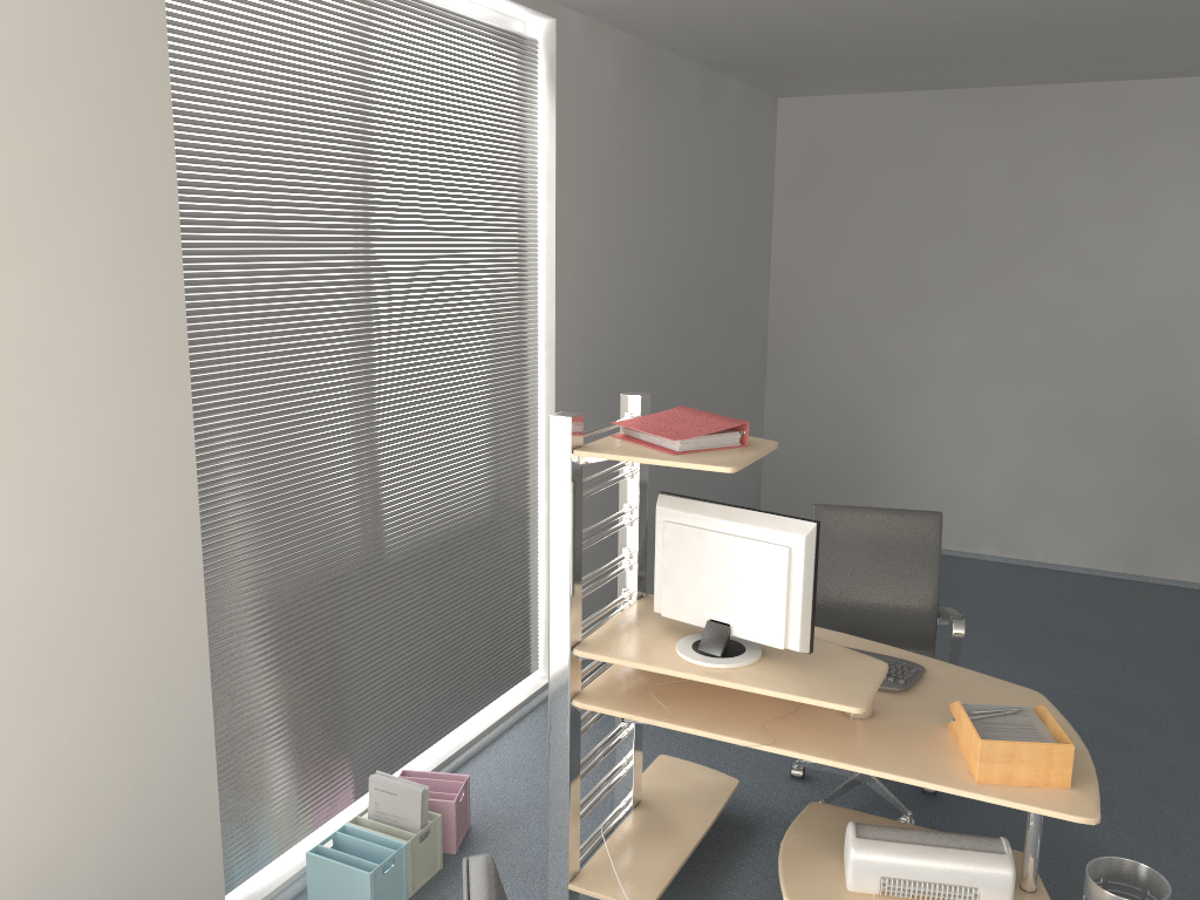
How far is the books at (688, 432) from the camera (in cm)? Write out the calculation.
Endpoints: (627, 436), (747, 422)
True size ~ 35.0 cm
Size in pixels = sqrt((747 - 627)**2 + (436 - 422)**2) = 121 px
Focal length ~ 1040 px
Depth = focal length * true size / size in pixels = 1040 * 35.0 / 121 = 300.8 cm
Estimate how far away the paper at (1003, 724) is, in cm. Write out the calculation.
Endpoints: (963, 705), (1054, 742)
True size ~ 25.7 cm
Size in pixels = sqrt((1054 - 963)**2 + (742 - 705)**2) = 98 px
Depth = focal length * true size / size in pixels = 1040 * 25.7 / 98 = 272.7 cm
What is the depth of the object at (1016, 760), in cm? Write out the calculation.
Endpoints: (948, 729), (1073, 747)
True size ~ 33.0 cm
Size in pixels = sqrt((1073 - 948)**2 + (747 - 729)**2) = 126 px
Depth = focal length * true size / size in pixels = 1040 * 33.0 / 126 = 272.4 cm
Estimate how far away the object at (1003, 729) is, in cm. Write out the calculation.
Endpoints: (952, 733), (1070, 740)
True size ~ 30.6 cm
Size in pixels = sqrt((1070 - 952)**2 + (740 - 733)**2) = 118 px
Depth = focal length * true size / size in pixels = 1040 * 30.6 / 118 = 269.7 cm
